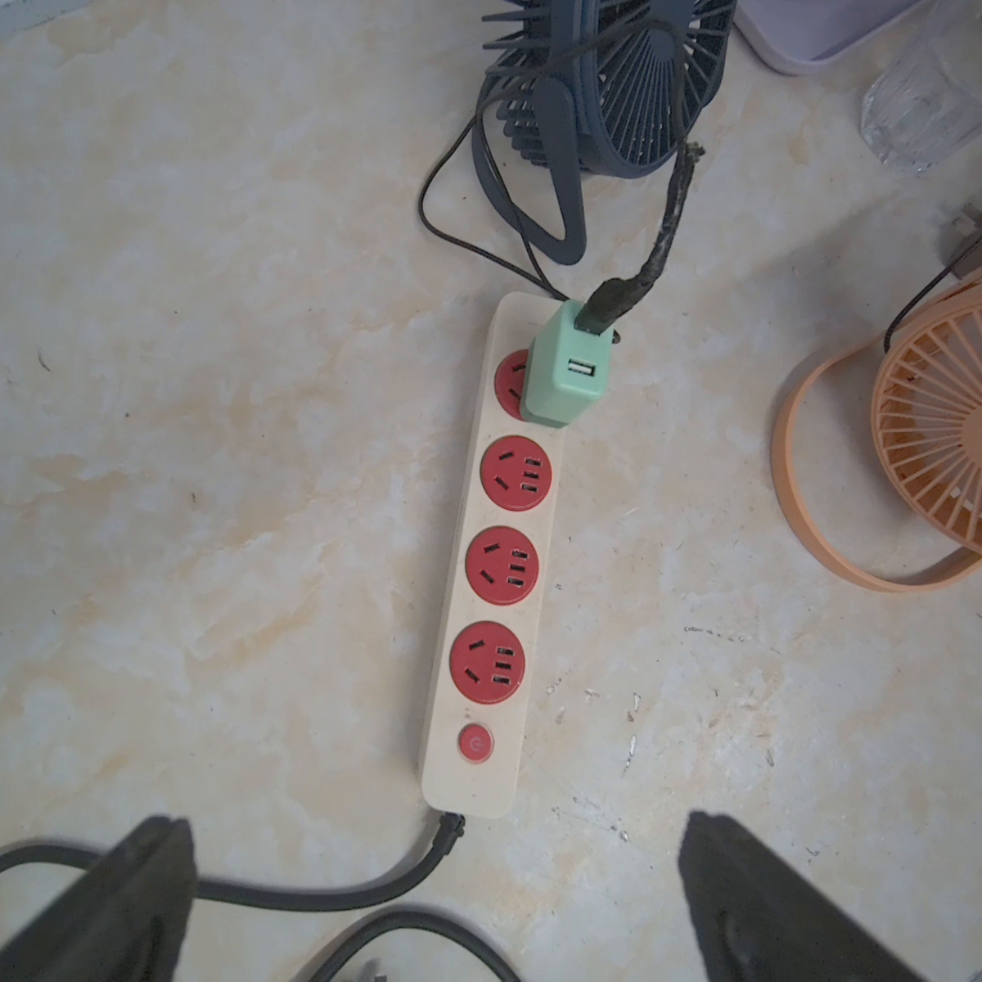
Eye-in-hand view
### How far away does the power strip at pixel (497, 574) sit from the point where this was shot? No need to be exact.
The distance between the lens and the power strip at pixel (497, 574) is 270 mm.

### What's the lateral misalignment of the green plug at pixel (569, 356) relative to the jaws? No need to be exact.
Measured sideways from the fingers, the position of the green plug at pixel (569, 356) is 64 mm right.

### Determine whether the power strip at pixel (497, 574) is positioned to the right of the gripper in the frame. Yes or no?
yes

### In the eye-in-hand camera, how far vertically is the green plug at pixel (569, 356) from the gripper's approach line? No need to be exact.
The TCP, moving up or down in the tool frame to center on the green plug at pixel (569, 356), needs to go 39 mm up.

